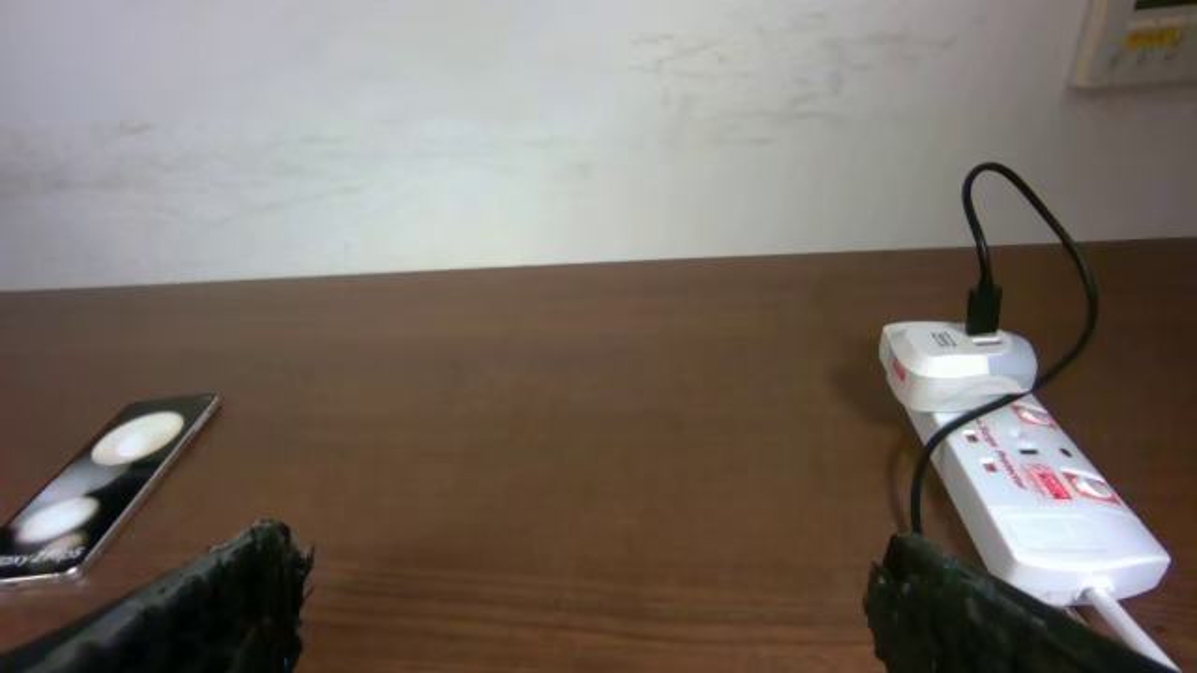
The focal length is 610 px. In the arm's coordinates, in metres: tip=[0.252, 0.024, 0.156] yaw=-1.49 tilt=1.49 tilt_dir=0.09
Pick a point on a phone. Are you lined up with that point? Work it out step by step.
Phone: pixel (57, 535)
Spot straight below the gripper: below the image
Error right in the image: about -0.326 m
Error up in the image: about 0.175 m
Image right, in the arm's axes = (cos(yaw), sin(yaw)) = (cos(-1.49), sin(-1.49)) = (0.081, -0.997)
Image up, in the arm's axes = (-sin(yaw), cos(yaw)) = (0.997, 0.081)
Move = error right * image right + error up * image up = -0.326 * (0.081, -0.997) + 0.175 * (0.997, 0.081) = (0.148, 0.339) m
Target = tip + move = (0.252, 0.024) + (0.148, 0.339) = (0.400, 0.363) m
Distance to move = sqrt(0.148^2 + 0.339^2) = 0.370 m
Lined up (within 0.02 m)? 0.370 >= 0.02, so no
